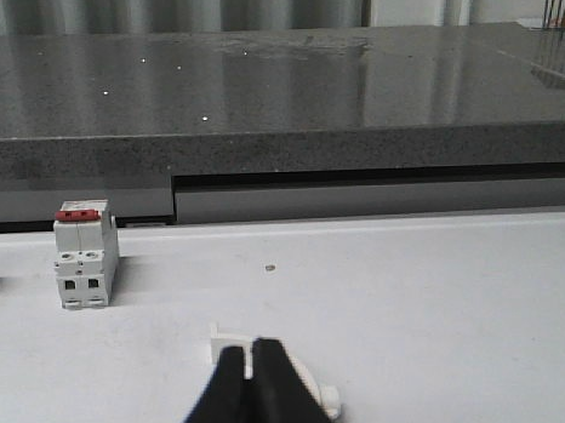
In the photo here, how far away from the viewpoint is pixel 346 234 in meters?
0.576

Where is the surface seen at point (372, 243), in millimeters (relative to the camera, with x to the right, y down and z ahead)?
(84, 29, 562)

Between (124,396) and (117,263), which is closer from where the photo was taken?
(124,396)

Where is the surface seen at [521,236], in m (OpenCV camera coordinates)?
(0.224, 0.024, 0.580)

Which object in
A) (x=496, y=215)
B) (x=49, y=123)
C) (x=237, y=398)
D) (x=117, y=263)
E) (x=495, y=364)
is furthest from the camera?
(x=496, y=215)

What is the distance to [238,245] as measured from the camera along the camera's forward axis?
0.552 metres

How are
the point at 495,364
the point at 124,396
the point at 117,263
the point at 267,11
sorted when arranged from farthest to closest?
the point at 267,11
the point at 117,263
the point at 495,364
the point at 124,396

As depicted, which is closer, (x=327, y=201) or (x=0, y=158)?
(x=0, y=158)

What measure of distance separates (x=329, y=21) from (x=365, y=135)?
564mm

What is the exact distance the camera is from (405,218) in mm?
611

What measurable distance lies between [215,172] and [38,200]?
170 mm

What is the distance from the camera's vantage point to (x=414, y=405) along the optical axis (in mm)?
372

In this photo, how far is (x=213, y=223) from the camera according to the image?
0.599 m

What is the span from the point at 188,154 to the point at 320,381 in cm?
24.9

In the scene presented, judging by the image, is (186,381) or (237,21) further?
(237,21)

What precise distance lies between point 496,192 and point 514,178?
0.021 metres

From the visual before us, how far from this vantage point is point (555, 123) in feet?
1.883

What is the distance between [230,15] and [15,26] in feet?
1.201

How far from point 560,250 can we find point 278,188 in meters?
0.263

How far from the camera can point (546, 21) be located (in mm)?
1084

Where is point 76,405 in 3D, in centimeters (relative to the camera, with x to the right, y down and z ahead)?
(-12.7, 12.0, 36.2)

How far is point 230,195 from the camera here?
1.943ft

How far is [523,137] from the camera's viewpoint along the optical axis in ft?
1.886
